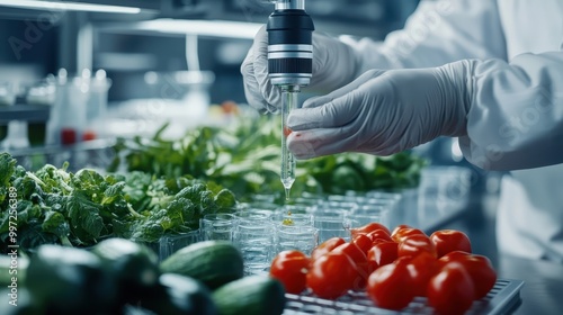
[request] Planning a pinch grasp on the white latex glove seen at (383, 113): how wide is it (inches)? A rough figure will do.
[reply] 3in
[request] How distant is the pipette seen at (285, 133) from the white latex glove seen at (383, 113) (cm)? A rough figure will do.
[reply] 10cm
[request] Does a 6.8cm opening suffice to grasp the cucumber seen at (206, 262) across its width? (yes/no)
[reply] Yes
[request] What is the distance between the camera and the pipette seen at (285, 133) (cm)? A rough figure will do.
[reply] 105cm
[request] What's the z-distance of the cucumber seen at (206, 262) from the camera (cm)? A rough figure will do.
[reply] 89cm
